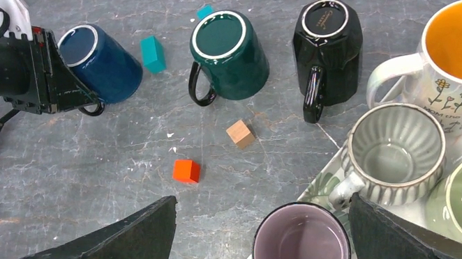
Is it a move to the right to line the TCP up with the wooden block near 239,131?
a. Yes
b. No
b. No
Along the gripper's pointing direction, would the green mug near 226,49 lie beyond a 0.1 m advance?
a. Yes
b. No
a. Yes
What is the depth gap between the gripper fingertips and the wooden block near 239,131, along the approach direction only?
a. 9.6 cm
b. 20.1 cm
b. 20.1 cm
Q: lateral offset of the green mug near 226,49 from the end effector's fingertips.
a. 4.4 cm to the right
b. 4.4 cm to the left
b. 4.4 cm to the left
